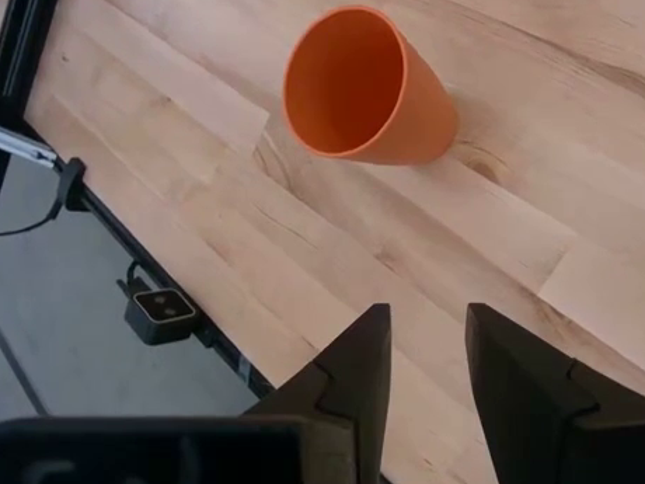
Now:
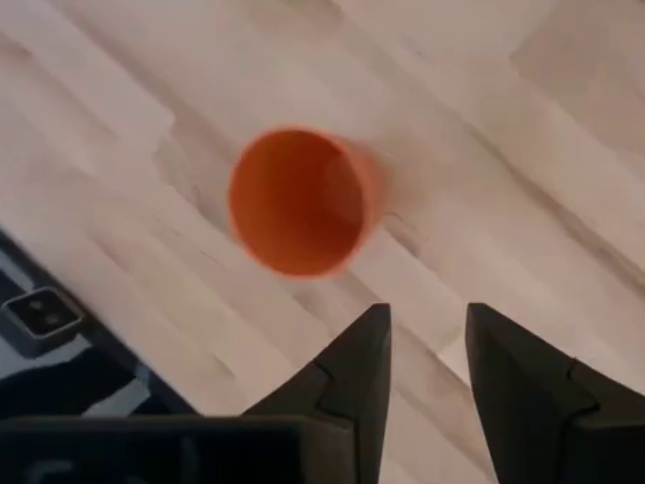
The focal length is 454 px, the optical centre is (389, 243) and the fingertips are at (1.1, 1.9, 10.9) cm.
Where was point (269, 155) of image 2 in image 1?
[321, 62]
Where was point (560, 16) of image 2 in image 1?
out of view
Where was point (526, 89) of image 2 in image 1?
out of view
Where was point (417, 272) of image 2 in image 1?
[500, 200]
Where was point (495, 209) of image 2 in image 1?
[572, 105]
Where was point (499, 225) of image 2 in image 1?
[580, 121]
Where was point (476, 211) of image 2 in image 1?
[550, 113]
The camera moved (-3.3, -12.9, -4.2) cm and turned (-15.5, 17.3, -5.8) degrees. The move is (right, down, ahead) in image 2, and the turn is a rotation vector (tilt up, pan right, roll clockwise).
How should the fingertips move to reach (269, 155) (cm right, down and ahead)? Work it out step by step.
Same point in image 1: (321, 62)
Lens distortion: small
Corrected for the turn = (321, 62) rotated by (15.5, -17.3, 5.8) degrees = (174, -149)
Shift in y = -149 - 155 = -304 px
Pixels from centre = -149 - 243 = -392 px
Depth = (focal length * move down - pixels from centre * move ahead) / shift = (454 * (-12.9) - (-392) * (-4.2)) / (-304) = (-5856.6 - 1646.4) / (-304) = -7503 / (-304) = 24.7 cm
Right of the camera = (x - centre x) * depth / focal length = (269 - 389) * 24.7 / 454 = -6.5 cm
Down from the camera = (y - centre y) * depth / focal length = (155 - 243) * 24.7 / 454 = -4.8 cm
Offset = (right, down, depth) - fingertips = (-6.5, -4.8, 24.7) - (1.1, 1.9, 10.9) = (-7.6, -6.7, 13.8) cm
Between the fingers? no
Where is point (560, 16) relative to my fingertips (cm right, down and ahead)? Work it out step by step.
Same point in image 1: out of view, so can't triangulate
Depth by eye ~ 28.2 cm
Right of the camera = (x - centre x) * depth / focal length = (560 - 389) * 28.2 / 454 = 10.6 cm
Down from the camera = (y - centre y) * depth / focal length = (16 - 243) * 28.2 / 454 = -14.1 cm
Offset = (right, down, depth) - fingertips = (10.6, -14.1, 28.2) - (1.1, 1.9, 10.9) = (9.5, -16.0, 17.3) cm
Between the fingers? no
